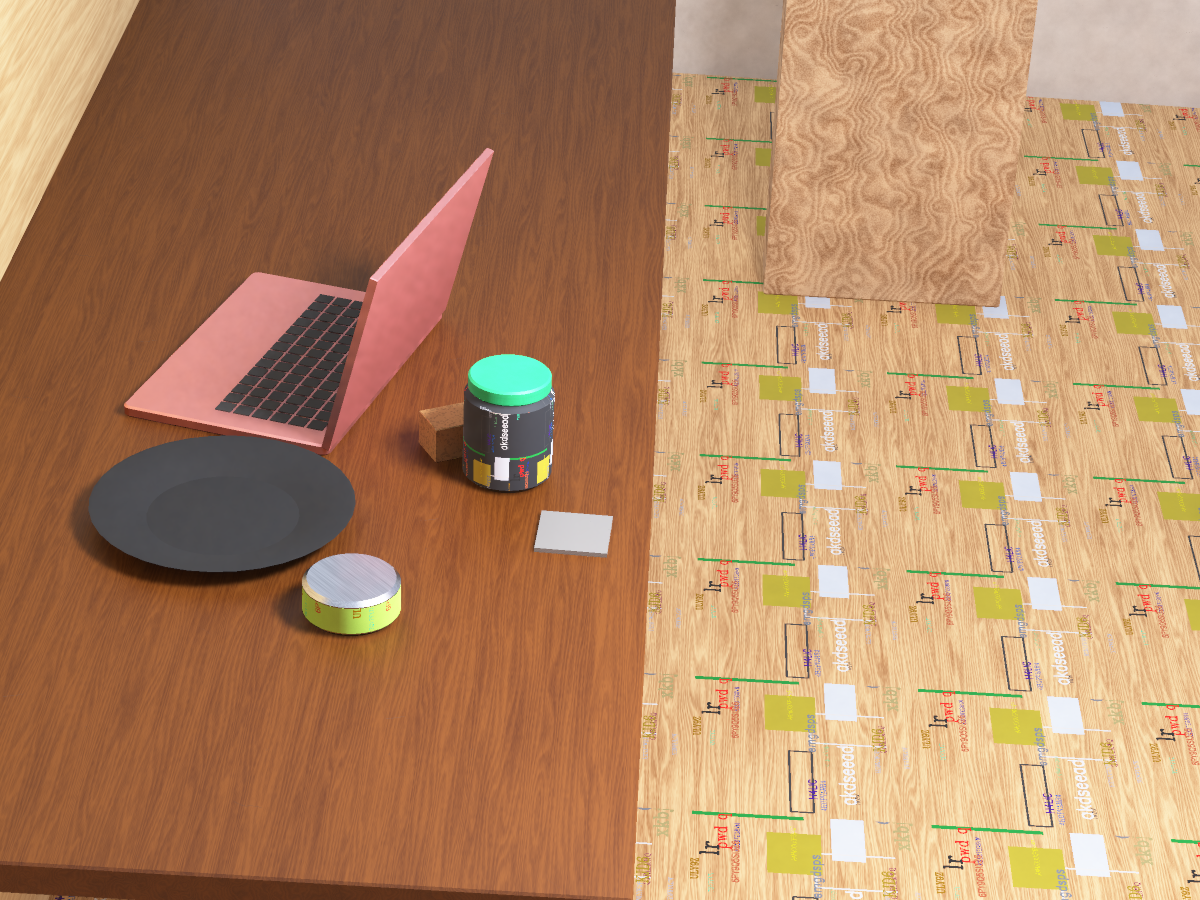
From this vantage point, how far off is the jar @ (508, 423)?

About 2.63 m.

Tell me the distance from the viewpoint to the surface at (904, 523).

About 4.29 m.

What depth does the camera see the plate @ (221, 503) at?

About 2.62 m.

